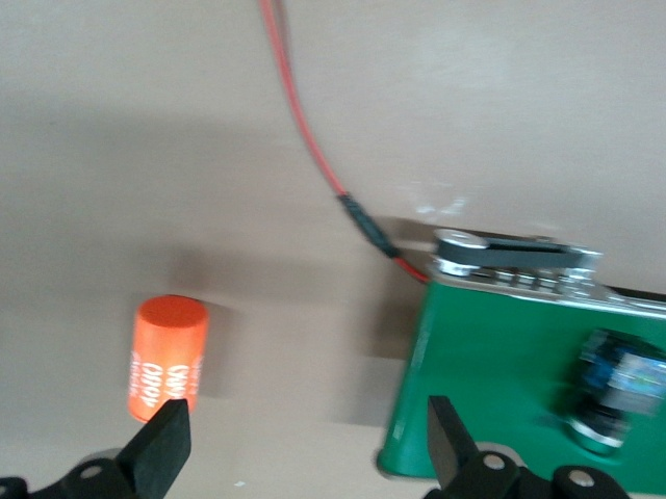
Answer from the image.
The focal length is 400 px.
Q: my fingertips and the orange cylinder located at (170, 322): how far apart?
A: 143 mm away.
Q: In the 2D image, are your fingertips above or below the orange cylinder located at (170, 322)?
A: In the 2D image, the fingertips are below the orange cylinder located at (170, 322).
